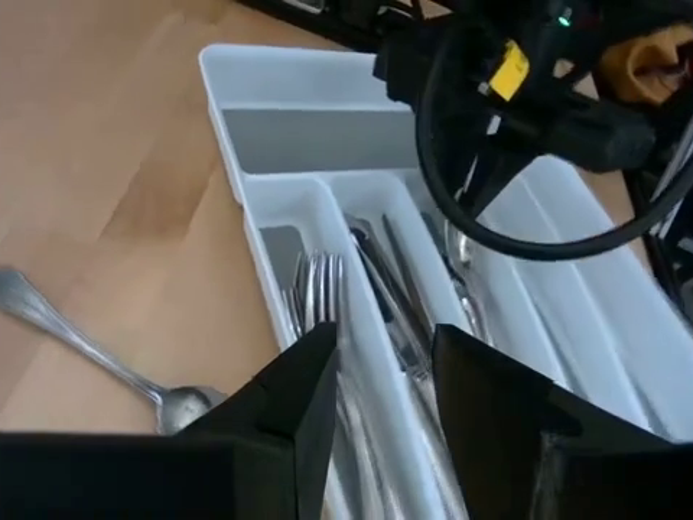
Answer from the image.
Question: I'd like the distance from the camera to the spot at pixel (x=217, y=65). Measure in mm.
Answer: Its depth is about 344 mm.

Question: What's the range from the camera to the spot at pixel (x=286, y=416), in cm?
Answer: 6.3 cm.

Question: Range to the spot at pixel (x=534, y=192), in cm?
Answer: The depth is 42.5 cm.

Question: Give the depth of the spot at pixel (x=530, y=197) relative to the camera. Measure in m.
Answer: That's 0.386 m.

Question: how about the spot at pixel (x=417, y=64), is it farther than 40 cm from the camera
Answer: No.

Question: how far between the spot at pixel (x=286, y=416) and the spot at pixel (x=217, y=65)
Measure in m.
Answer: 0.338 m or so.

